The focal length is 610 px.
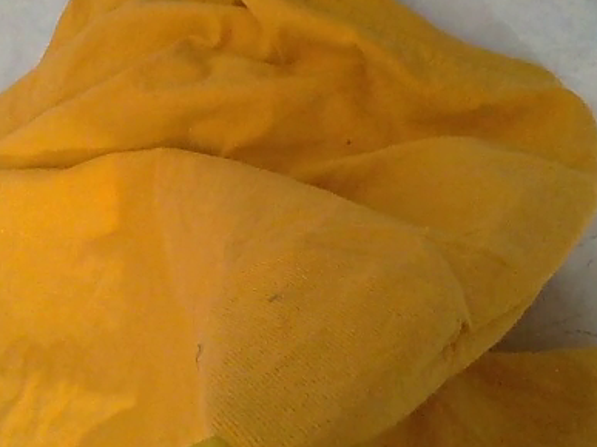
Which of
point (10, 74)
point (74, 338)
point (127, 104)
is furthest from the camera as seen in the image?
point (10, 74)

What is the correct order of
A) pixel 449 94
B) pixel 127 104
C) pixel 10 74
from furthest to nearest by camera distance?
pixel 10 74, pixel 127 104, pixel 449 94

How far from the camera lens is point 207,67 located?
293mm

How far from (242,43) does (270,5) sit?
0.112 feet

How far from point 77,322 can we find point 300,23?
0.696 ft

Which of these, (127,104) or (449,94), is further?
(127,104)

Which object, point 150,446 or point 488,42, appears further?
point 150,446

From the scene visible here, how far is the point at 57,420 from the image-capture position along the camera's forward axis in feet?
1.157

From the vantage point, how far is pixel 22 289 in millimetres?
367

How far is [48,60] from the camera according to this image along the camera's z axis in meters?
0.366

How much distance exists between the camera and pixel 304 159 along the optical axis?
0.271 m

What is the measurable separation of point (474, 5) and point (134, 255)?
202 millimetres

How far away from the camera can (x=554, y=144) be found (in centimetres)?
21.9

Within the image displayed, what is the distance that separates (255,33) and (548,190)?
0.152 metres

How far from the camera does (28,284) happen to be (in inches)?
14.30

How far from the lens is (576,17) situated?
227mm

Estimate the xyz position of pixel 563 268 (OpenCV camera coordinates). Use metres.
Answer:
(0.098, 0.017, 0.229)

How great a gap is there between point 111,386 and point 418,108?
22.1cm

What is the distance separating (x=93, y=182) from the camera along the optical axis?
12.72 inches

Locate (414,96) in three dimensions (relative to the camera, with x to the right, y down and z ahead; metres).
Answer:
(0.045, -0.050, 0.241)

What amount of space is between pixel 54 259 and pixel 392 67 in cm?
22.5

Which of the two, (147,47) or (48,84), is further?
(48,84)

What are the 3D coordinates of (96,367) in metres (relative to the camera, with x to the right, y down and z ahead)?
(-0.115, 0.082, 0.337)
